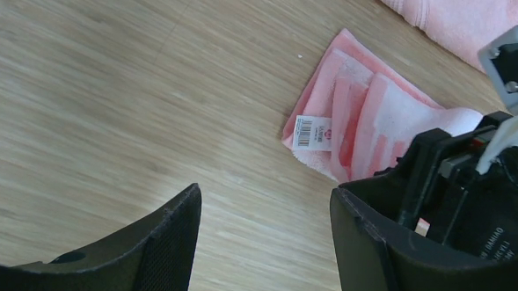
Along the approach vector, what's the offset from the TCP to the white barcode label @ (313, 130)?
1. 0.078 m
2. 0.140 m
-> 2
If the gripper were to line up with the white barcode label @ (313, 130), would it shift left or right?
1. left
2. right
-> 2
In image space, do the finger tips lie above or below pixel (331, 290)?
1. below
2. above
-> 2
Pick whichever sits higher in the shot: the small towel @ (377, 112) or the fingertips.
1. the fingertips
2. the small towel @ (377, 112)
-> 2
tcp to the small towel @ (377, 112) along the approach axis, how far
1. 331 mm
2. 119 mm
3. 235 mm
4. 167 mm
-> 4
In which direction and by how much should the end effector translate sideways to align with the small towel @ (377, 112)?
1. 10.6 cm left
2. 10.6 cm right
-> 2
